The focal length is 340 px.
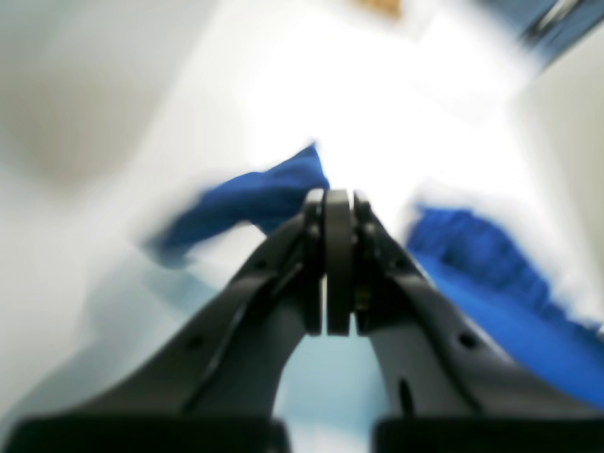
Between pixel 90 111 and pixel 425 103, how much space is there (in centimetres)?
44.2

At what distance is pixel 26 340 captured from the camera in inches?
8.85

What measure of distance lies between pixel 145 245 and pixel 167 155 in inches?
3.53

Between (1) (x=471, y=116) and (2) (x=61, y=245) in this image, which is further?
(1) (x=471, y=116)

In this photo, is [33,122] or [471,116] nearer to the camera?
[33,122]

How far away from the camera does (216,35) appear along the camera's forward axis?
1.360ft

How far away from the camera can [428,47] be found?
604 millimetres

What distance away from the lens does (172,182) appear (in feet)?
1.033

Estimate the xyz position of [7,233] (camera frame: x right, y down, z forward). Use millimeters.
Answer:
(-199, 5, 250)

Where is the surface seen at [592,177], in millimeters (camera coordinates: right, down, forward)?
(534, -90, 576)

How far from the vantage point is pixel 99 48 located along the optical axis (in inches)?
13.62

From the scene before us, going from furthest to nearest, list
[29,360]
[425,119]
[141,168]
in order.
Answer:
[425,119]
[141,168]
[29,360]

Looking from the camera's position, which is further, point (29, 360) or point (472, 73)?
point (472, 73)

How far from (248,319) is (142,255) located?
0.763 feet

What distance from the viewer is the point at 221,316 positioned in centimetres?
7.0

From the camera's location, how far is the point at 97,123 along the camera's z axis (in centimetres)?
31.1

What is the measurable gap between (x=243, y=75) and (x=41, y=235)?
258 millimetres

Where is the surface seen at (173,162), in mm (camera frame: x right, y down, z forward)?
(-115, -58, 323)

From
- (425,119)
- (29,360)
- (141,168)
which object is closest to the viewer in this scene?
(29,360)

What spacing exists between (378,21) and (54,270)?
579mm

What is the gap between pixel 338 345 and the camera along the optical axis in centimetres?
29.9

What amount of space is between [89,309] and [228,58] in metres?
0.302

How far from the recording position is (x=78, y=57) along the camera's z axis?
1.095 ft
